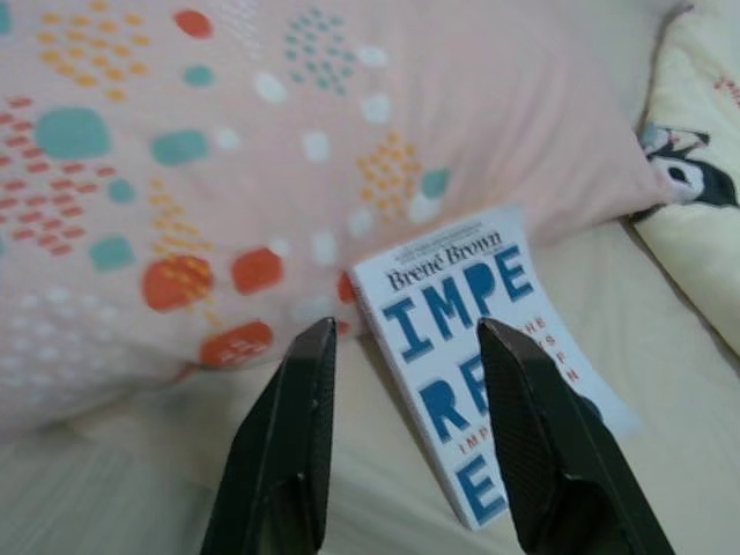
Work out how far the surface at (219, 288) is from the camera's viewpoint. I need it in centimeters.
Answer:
26.0
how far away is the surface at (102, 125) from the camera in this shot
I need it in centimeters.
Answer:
23.2
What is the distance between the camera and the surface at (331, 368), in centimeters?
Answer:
10.0
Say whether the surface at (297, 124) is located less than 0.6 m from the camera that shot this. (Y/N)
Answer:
Y.
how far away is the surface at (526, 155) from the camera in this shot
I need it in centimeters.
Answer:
38.8
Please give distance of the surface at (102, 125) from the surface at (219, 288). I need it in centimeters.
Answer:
10.1
